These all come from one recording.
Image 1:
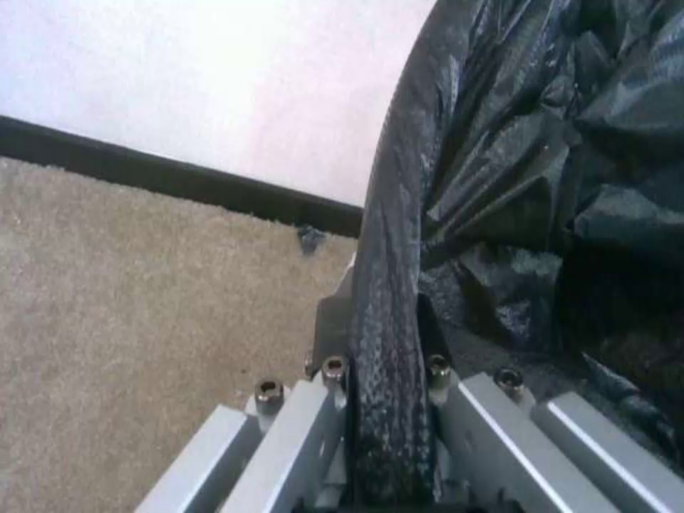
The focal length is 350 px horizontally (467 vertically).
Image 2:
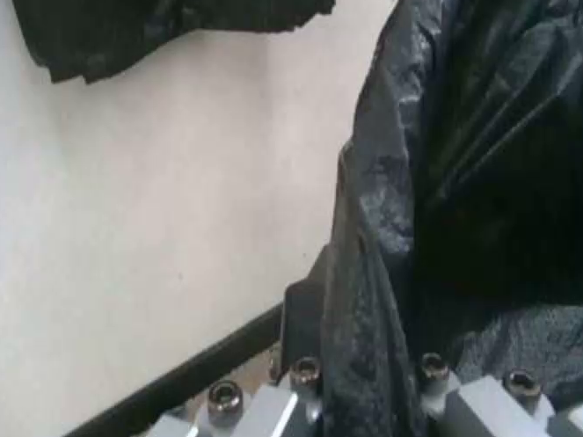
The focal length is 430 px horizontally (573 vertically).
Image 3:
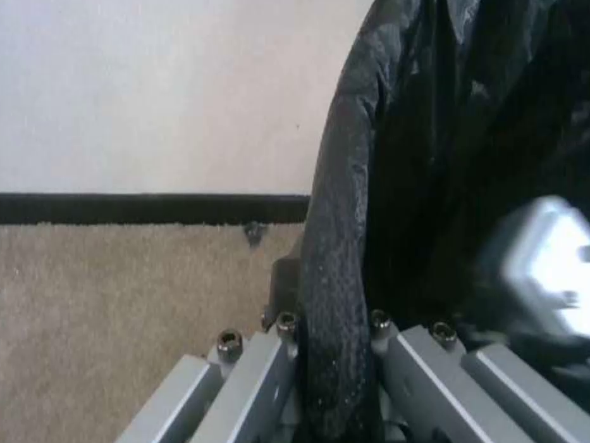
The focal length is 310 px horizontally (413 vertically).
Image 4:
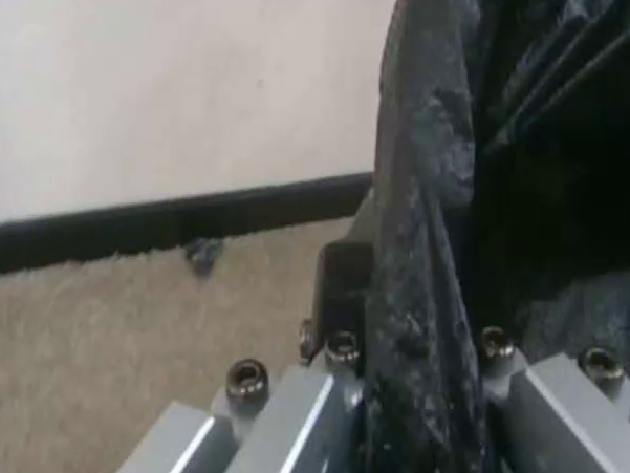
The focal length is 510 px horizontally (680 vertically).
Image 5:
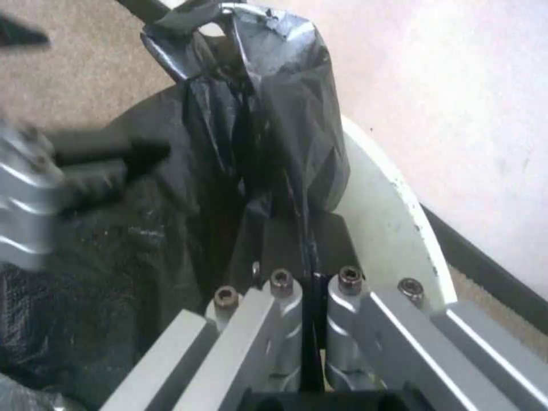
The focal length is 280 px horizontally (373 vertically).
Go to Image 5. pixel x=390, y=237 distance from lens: 25.4 cm.
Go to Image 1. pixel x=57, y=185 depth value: 48.8 cm.
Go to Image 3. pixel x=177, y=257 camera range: 55.1 cm.
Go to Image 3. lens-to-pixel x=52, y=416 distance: 40.0 cm.
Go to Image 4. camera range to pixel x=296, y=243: 67.2 cm.
